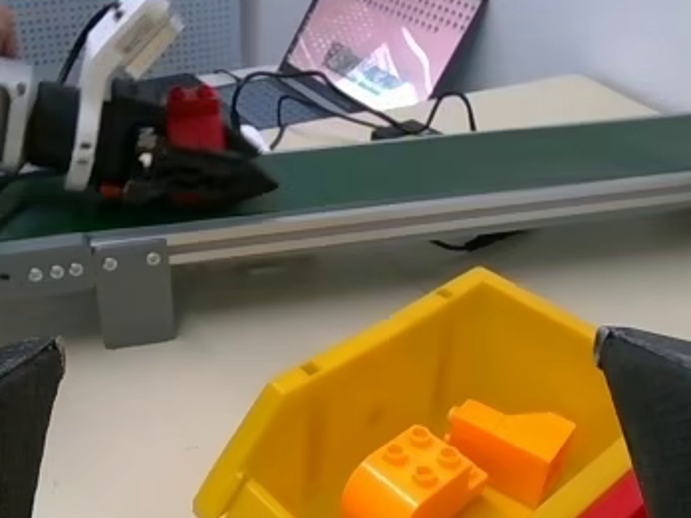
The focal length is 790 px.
Of the point at 330,62 and the point at 499,243, nearest the camera position is the point at 499,243.
Measured from the camera, the closer of the point at 257,183 and the point at 541,374 is the point at 541,374.
The image puts the point at 477,503 at a depth of 0.349 m.
From the lens, the point at 62,284 is about 0.396 m away.
The point at 104,233 is at a depth of 0.405 m.
The point at 477,503 and the point at 104,233 sit about 0.229 m from each other.
The estimated distance from the point at 257,183 to the point at 62,284 is 0.121 m.
